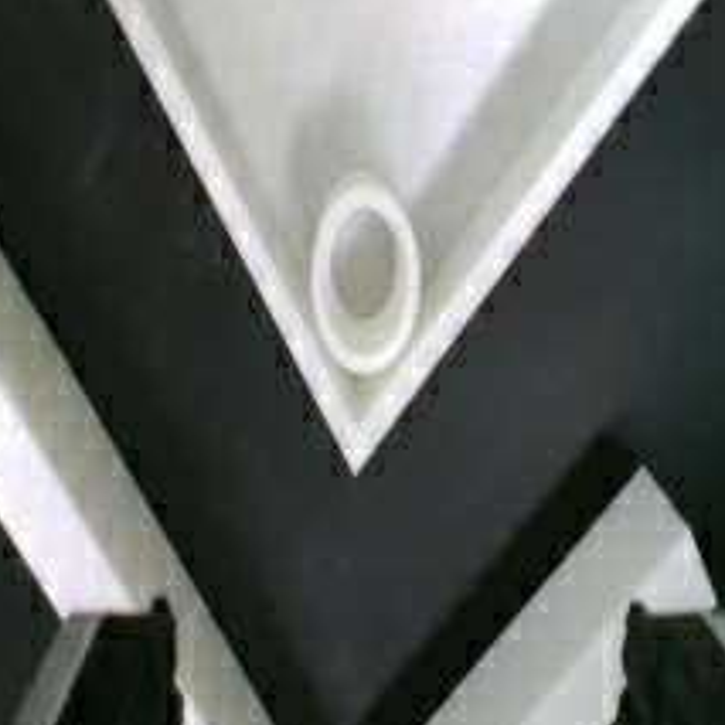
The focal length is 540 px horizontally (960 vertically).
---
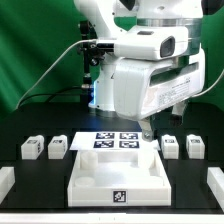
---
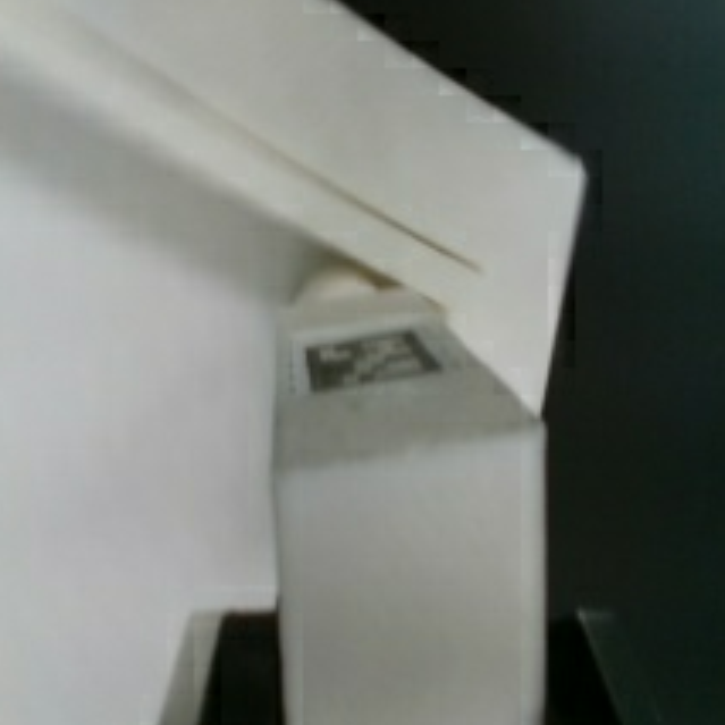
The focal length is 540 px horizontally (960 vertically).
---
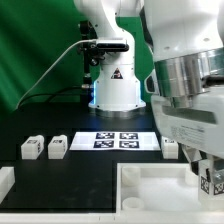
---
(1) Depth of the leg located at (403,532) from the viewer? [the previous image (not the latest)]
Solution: 6.4cm
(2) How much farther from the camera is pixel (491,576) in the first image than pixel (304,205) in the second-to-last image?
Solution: 9.0cm
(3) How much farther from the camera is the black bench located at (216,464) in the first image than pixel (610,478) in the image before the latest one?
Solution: 2.9cm
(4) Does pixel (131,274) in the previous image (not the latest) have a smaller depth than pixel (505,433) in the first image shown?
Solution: yes
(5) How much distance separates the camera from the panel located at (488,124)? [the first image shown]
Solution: 17.7cm
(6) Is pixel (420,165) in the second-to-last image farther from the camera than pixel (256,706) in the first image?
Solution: no
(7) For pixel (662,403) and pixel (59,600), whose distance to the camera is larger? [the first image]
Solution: pixel (662,403)
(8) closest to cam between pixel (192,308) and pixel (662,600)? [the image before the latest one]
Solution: pixel (192,308)
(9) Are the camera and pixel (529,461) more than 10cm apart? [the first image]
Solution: yes
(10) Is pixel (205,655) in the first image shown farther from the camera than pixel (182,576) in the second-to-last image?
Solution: yes
